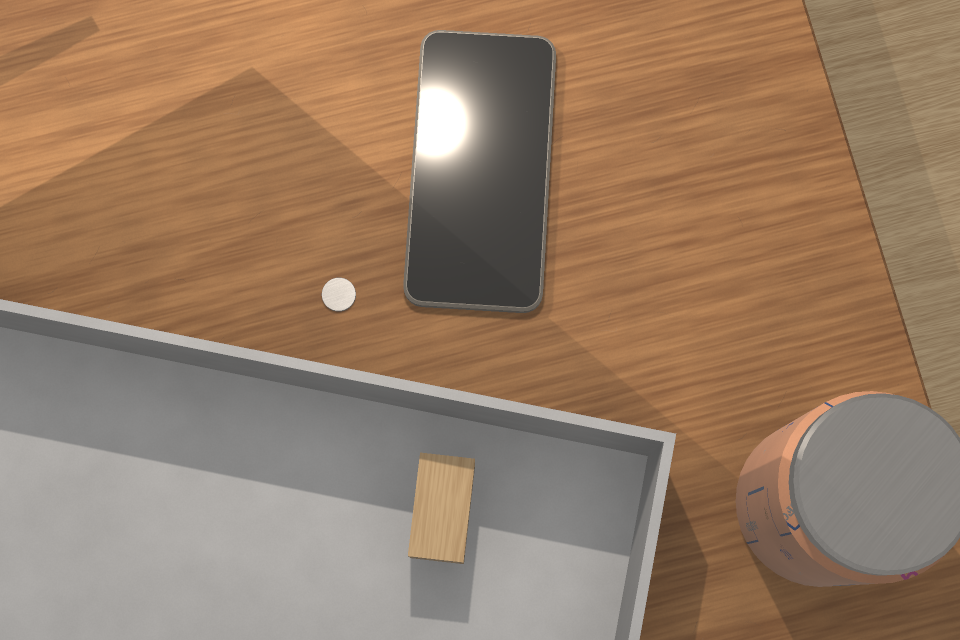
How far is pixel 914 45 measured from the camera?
1.70 meters

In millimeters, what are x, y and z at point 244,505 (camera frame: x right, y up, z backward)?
(-123, -97, -817)

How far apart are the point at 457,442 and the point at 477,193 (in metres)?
0.13

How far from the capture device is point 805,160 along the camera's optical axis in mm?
854

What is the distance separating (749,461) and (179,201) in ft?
1.10

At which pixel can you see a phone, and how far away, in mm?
(480, 172), 844 mm

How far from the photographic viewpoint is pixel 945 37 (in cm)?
170.6

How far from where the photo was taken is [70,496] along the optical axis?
32.20 inches

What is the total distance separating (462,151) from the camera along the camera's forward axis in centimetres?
84.6

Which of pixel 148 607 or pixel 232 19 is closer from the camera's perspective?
pixel 148 607

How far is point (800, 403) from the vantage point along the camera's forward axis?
32.70 inches

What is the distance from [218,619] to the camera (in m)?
0.81

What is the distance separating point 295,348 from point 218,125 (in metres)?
0.13

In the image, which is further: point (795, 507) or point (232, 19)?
point (232, 19)

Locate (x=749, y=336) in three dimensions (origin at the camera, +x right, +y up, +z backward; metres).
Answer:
(0.144, -0.009, -0.837)

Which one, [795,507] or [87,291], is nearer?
[795,507]

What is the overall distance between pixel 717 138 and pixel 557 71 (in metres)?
0.10

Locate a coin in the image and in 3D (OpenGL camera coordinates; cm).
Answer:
(338,294), at (-7.6, 1.4, -83.9)

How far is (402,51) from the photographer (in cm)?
86.5
